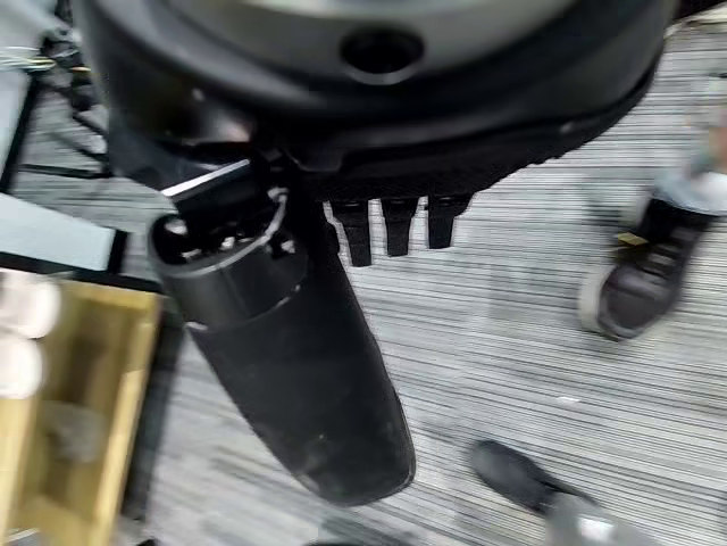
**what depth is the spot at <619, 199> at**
Approximately 53.8 centimeters.

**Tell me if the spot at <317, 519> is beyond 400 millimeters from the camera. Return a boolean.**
true

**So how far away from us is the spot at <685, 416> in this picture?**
I'd say 47.7 centimeters.

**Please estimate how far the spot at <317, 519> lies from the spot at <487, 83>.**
Best guess: 75.8 centimeters.

